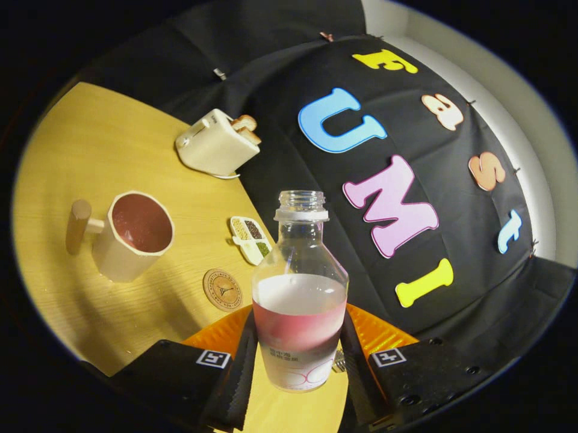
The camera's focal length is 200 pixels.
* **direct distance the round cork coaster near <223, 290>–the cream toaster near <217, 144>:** 371mm.
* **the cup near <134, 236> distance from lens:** 180mm.
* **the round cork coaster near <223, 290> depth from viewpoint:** 296mm.
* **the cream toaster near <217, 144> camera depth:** 430mm.
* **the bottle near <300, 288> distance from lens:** 96mm.
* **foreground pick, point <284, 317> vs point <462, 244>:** Point <284, 317>.
